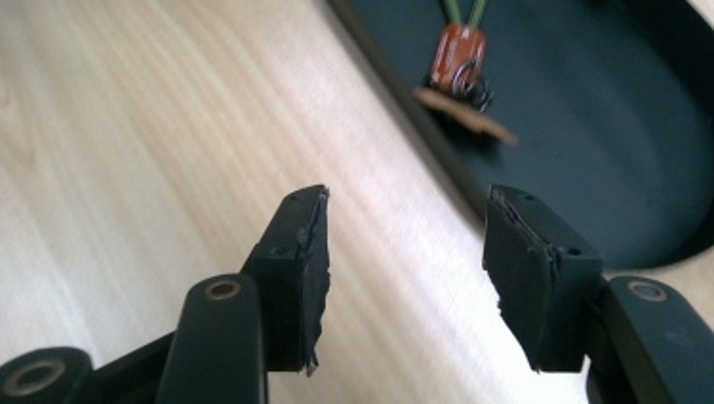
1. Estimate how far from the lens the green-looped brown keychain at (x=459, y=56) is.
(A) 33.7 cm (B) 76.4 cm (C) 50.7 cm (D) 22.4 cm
(D) 22.4 cm
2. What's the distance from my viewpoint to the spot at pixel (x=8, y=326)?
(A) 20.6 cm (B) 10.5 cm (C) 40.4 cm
(A) 20.6 cm
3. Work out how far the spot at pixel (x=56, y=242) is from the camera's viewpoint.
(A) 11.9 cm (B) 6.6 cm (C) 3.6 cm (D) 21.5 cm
(D) 21.5 cm
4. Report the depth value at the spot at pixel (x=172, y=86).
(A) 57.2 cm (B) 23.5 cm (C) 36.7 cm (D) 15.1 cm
(B) 23.5 cm
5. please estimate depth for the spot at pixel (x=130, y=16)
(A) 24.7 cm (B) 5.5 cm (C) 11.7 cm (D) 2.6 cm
(A) 24.7 cm
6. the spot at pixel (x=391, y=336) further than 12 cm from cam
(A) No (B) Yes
(B) Yes
